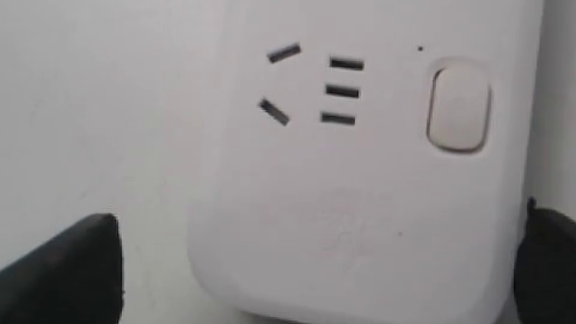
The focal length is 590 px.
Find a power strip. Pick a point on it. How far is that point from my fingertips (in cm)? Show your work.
Where the fingertips would meet: pixel (322, 277), depth: about 12.0 cm
Power strip: pixel (357, 206), depth: about 12.2 cm
Forward = object depth - fingertip depth = 12.2 - 12.0 = 0.2 cm
Right of the fingertips: about 0.7 cm
Down from the fingertips: about -1.4 cm
Distance = sqrt(forward^2 + right^2 + down^2) = sqrt(0.2^2 + 0.7^2 + (-1.4)^2) = 1.6 cm
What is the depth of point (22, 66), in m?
0.17
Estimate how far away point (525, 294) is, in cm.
11.4
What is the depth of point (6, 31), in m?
0.17
